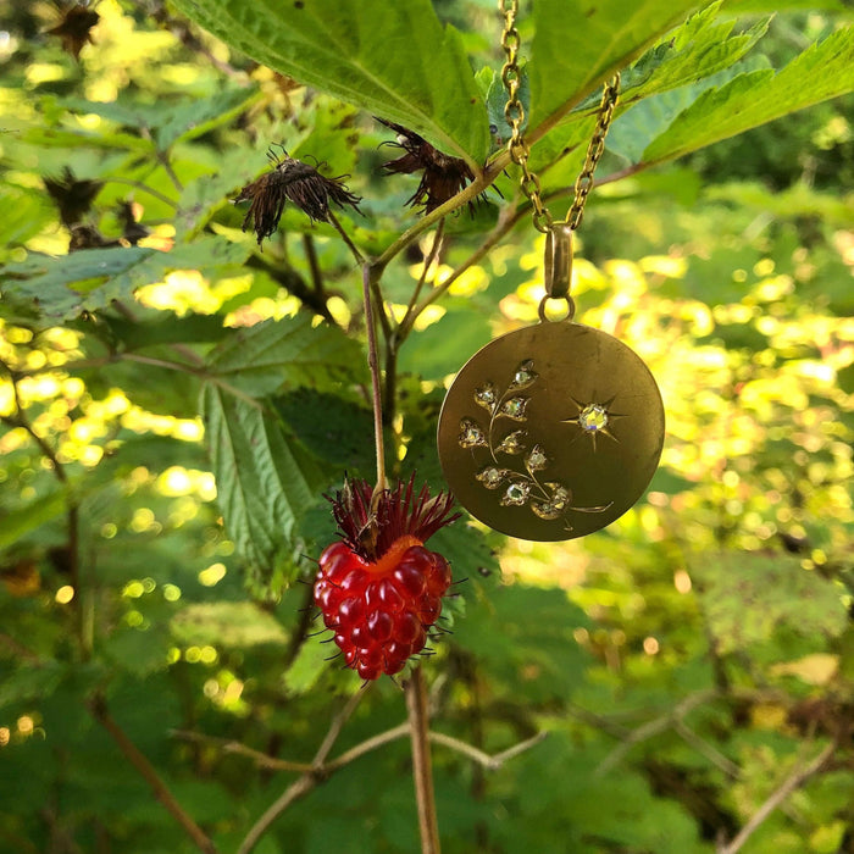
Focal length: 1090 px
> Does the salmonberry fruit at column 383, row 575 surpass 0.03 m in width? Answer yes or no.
no
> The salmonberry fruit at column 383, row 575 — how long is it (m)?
0.021 m
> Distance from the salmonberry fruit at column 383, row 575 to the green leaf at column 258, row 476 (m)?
0.046 m
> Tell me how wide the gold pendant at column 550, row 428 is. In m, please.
0.026 m
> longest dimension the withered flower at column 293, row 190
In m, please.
0.014 m
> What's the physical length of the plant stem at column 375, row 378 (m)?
0.025 m
